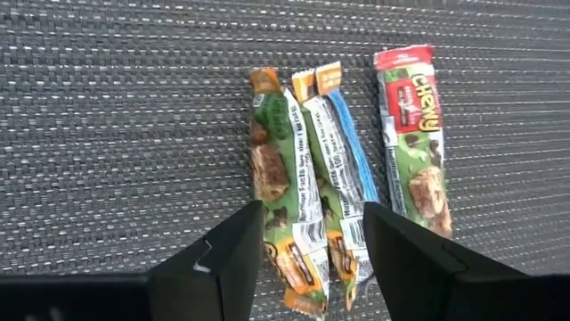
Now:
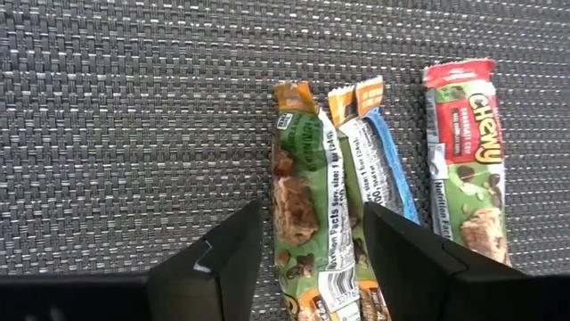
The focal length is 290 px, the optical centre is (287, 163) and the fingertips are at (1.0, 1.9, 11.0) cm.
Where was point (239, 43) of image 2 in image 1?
[218, 36]
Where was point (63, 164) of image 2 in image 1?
[74, 143]
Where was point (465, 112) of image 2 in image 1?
[408, 90]
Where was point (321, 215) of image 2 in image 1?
[291, 174]
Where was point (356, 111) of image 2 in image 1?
[317, 91]
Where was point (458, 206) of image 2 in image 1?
[405, 167]
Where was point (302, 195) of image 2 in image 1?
[275, 159]
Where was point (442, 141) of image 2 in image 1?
[391, 114]
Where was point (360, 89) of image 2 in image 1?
[319, 72]
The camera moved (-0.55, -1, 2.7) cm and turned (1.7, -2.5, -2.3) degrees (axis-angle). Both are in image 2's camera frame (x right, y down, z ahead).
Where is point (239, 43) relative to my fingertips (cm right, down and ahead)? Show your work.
Same point in image 1: (218, 36)
Lens distortion: small
Without the rotation = (218, 36) rotated by (-1.7, 2.5, 2.3) degrees = (237, 45)
Parallax in x = 237 - 239 = -2 px, too small to triangulate
Depth ≈ 12.5 cm
Right of the camera = (x - centre x) × depth / focal length = (239 - 287) × 12.5 / 290 = -2.1 cm
Down from the camera = (y - centre y) × depth / focal length = (43 - 163) × 12.5 / 290 = -5.2 cm
From the fingertips = (right, down, depth) - fingertips = (-2.1, -5.2, 12.5) - (1.0, 1.9, 11.0) = (-3.1, -7.1, 1.5) cm
Between the fingers? no
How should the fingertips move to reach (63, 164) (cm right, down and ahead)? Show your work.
Same point in image 1: (74, 143)
Lens distortion: small
Without the rotation = (74, 143) rotated by (-1.7, 2.5, 2.3) degrees = (94, 144)
Parallax in x = 94 - 63 = 31 px
Pixels from centre = 94 - 287 = -193 px
Depth = (focal length × move right - pixels from centre × move ahead) / parallax = (290 × (-0.55) - (-193) × 2.7) / 31 = (-159.5 - (-521.1)) / 31 = 361.6 / 31 = 11.7 cm
Right of the camera ≈ -9.2 cm
Down from the camera ≈ 0.1 cm
From the fingertips = (right, down, depth) - fingertips = (-9.2, 0.1, 11.7) - (1.0, 1.9, 11.0) = (-10.2, -1.8, 0.7) cm
Between the fingers? no
